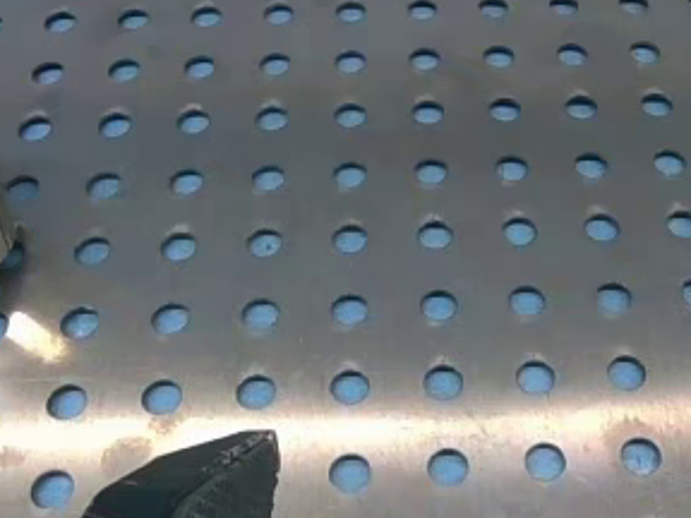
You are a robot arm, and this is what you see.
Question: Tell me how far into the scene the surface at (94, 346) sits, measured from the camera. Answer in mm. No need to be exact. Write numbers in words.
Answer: Two hundred eleven millimetres

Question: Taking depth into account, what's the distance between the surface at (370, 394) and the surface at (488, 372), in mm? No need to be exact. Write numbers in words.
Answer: Twenty-five millimetres

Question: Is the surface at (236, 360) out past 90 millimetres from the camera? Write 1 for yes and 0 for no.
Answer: 1

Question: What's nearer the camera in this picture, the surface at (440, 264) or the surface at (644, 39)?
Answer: The surface at (440, 264)

